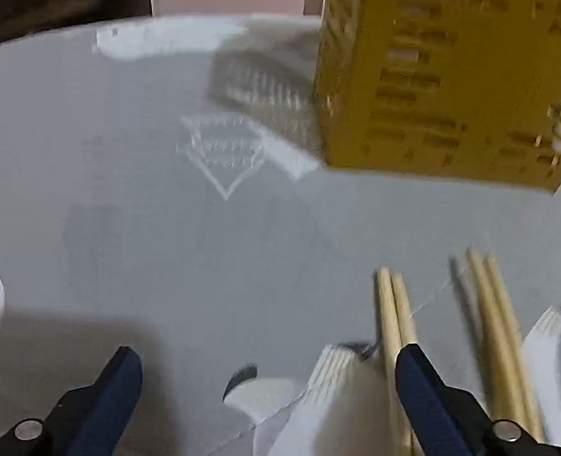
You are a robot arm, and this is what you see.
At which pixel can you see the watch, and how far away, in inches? Not in the image
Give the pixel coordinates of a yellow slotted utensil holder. (464, 60)
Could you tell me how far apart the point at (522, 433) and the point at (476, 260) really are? 3.8 inches
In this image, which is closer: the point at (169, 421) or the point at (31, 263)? The point at (169, 421)
